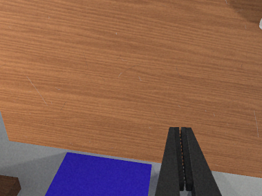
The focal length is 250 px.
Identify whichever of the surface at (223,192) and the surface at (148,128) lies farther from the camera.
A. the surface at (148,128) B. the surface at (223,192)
B
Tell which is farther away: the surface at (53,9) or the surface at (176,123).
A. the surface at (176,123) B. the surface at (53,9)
A
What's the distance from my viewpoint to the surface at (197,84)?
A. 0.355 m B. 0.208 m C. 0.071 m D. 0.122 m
A
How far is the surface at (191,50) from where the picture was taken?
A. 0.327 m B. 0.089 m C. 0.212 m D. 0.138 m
A
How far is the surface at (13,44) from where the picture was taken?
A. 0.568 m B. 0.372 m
B
